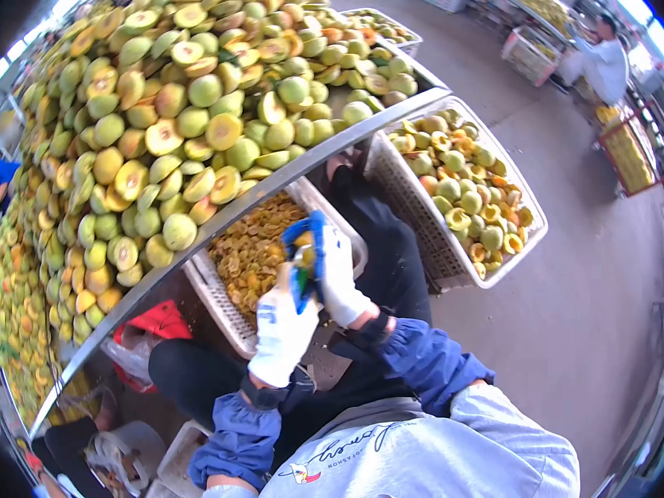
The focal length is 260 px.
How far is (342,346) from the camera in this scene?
35.8 centimetres

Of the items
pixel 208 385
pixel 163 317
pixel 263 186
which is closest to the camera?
pixel 263 186

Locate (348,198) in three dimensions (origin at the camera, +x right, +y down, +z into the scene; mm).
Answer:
(41, -129, 640)

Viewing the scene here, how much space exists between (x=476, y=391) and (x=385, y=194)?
623 mm

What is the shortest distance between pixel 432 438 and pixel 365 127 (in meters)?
0.471

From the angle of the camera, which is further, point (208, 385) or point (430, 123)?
point (430, 123)

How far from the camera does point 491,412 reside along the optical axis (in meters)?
0.203

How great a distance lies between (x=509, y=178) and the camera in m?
0.636

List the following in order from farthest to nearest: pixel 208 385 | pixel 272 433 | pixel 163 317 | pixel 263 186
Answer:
pixel 163 317 > pixel 208 385 > pixel 263 186 > pixel 272 433

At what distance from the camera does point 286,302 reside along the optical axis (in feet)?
0.985

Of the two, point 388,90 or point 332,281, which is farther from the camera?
point 388,90

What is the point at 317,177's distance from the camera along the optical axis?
34.51 inches

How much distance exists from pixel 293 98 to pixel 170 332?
63.9 cm

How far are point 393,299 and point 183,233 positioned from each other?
0.375m

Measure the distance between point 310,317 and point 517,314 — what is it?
2.516 ft

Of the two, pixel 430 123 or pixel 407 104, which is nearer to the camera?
pixel 407 104

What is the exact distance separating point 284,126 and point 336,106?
189mm

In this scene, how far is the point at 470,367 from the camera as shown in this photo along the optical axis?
27.9 centimetres

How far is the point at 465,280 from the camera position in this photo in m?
0.609

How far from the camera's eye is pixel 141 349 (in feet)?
1.651

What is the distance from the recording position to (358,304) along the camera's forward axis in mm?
327

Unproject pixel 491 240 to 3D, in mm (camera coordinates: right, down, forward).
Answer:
(400, -23, 552)

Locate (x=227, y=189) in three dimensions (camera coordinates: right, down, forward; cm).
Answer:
(-15.7, -8.9, 35.4)
